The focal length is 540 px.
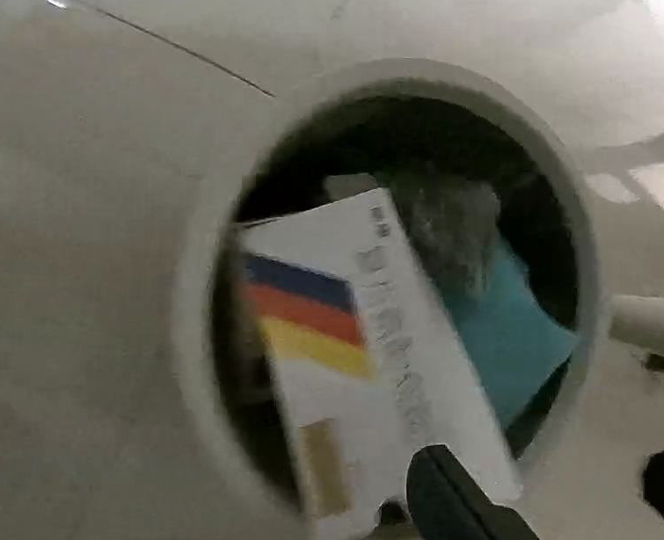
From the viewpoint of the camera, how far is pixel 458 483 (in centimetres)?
10.3

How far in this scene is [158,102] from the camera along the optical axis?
0.462 m

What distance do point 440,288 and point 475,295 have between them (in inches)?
0.82

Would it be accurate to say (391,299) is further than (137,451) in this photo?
No

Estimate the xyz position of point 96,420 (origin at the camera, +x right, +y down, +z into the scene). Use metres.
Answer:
(-0.213, 0.141, 0.450)

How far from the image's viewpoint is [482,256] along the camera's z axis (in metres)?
0.301

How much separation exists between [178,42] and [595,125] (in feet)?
1.775

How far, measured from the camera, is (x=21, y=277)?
0.423 metres

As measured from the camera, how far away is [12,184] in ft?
1.370

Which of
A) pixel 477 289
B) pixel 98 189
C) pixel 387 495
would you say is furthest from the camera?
pixel 98 189

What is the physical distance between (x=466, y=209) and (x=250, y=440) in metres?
0.176

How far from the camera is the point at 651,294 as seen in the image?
711 mm

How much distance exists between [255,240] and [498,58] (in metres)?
0.488

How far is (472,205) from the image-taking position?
311mm

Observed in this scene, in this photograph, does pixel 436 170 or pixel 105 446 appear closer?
pixel 436 170

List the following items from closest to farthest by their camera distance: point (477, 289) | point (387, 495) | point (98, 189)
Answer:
point (387, 495) < point (477, 289) < point (98, 189)

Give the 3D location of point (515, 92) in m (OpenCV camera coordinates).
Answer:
(0.231, -0.209, 0.605)

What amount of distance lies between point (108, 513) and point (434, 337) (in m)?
0.386

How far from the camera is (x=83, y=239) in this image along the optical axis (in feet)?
1.451

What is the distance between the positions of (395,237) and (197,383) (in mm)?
114

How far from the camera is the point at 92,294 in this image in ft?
1.465

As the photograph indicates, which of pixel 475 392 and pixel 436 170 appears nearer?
pixel 475 392

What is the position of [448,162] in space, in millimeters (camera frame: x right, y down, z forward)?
(74, -65, 324)
